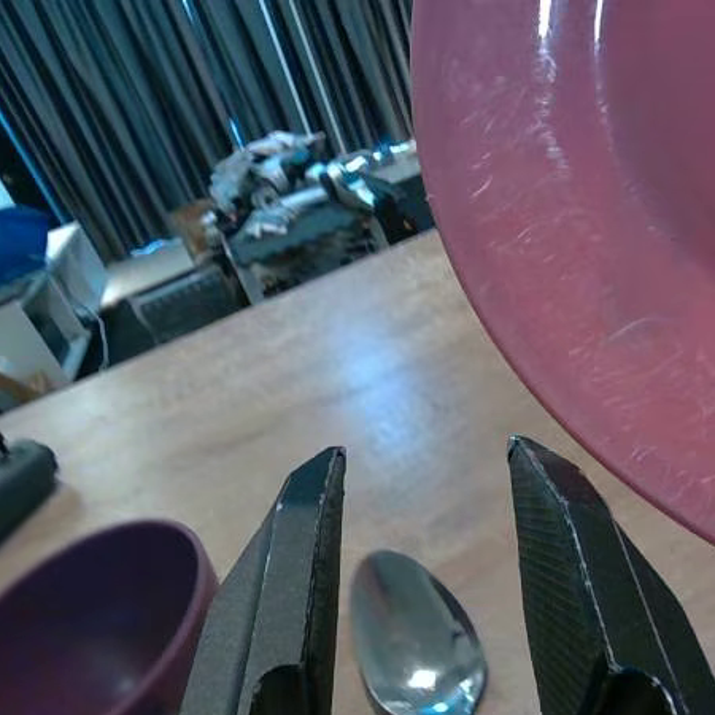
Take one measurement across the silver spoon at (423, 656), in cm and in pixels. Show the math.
Actual size ~ 4.4 cm
Endpoints: (355, 656), (485, 656)
Size in pixels = 485 - 355 = 130 px
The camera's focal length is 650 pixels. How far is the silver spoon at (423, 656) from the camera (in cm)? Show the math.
Depth = focal length * actual size / size in pixels = 650 * 4.4 / 130 = 22.0 cm
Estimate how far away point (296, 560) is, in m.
0.08
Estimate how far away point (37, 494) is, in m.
0.42
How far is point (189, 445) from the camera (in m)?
0.42
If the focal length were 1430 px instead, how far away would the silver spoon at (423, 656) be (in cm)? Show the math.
Depth = focal length * actual size / size in pixels = 1430 * 4.4 / 130 = 48.4 cm
